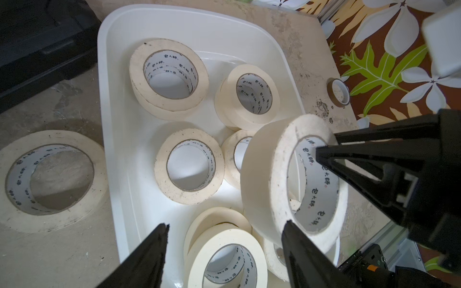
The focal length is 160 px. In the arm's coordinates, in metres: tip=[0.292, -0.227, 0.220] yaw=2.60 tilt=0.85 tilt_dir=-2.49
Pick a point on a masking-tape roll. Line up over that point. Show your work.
Masking-tape roll: pixel (37, 221)
Going straight down, the gripper lands at: (182, 208)
Gap right in the image ≈ -0.164 m
Gap up in the image ≈ -0.007 m
Image right, in the arm's axes = (cos(yaw), sin(yaw)) = (cos(2.60), sin(2.60)) = (-0.857, 0.516)
Image up, in the arm's axes = (-sin(yaw), cos(yaw)) = (-0.516, -0.857)
Move = gap right · image right + gap up · image up = -0.164 · (-0.857, 0.516) + (-0.007) · (-0.516, -0.857) = (0.144, -0.079) m
Goal = tip + move = (0.292, -0.227) + (0.144, -0.079) = (0.436, -0.306) m
Distance to move = √(0.144² + (-0.079)²) = 0.164 m
Already lined up (within 0.02 m)? 0.164 ≥ 0.02, so no
